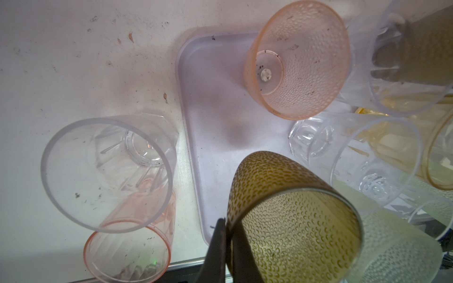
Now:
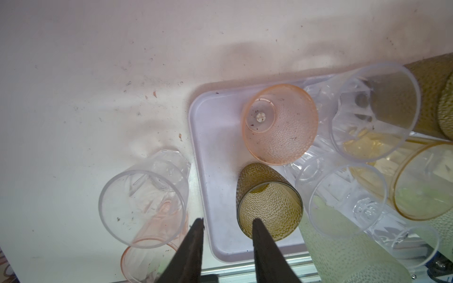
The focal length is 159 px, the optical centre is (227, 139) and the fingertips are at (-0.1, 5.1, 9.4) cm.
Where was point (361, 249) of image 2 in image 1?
[388, 224]
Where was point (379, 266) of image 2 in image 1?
[413, 242]
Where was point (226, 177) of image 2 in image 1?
[221, 150]
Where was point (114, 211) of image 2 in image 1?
[70, 184]
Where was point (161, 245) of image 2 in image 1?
[139, 228]
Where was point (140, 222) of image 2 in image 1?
[110, 201]
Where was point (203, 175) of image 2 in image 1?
[194, 147]
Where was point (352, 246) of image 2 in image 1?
[377, 222]
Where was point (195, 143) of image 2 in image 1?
[185, 105]
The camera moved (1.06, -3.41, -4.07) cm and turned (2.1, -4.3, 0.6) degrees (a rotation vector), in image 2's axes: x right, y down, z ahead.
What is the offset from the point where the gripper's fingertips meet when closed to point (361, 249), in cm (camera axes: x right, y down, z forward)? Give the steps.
In image 1: (388, 224)
Lens distortion: small
Without the rotation = (388, 224) rotated by (-2.1, 4.3, -0.6) degrees = (419, 238)
Parallax in x = 419 − 361 = 58 px
Pixels from centre = 419 − 227 = 192 px
Depth = (focal length × move right − pixels from centre × move ahead) / parallax = (159 × 1.06 − 192 × (-4.07)) / 58 = (168.54 − (-781.44)) / 58 = 949.98 / 58 = 16.4 cm
Right of the camera ≈ 13.8 cm
Down from the camera ≈ 10.7 cm
From the fingertips = (right, down, depth) − fingertips = (13.8, 10.7, 16.4) − (-0.1, 5.1, 9.4) = (13.9, 5.6, 7.0) cm
Between the fingers? no
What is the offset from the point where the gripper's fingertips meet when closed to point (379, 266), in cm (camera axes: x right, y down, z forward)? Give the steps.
In image 1: (413, 242)
Lens distortion: small
Without the rotation = (413, 242) rotated by (-2.1, 4.3, -0.6) degrees = (451, 259)
Parallax in x = 451 − 379 = 72 px
Pixels from centre = 451 − 227 = 224 px
Depth = (focal length × move right − pixels from centre × move ahead) / parallax = (159 × 1.06 − 224 × (-4.07)) / 72 = (168.54 − (-911.68)) / 72 = 1080.22 / 72 = 15.0 cm
Right of the camera ≈ 14.3 cm
Down from the camera ≈ 11.3 cm
From the fingertips = (right, down, depth) − fingertips = (14.3, 11.3, 15.0) − (-0.1, 5.1, 9.4) = (14.4, 6.2, 5.6) cm
Between the fingers? no
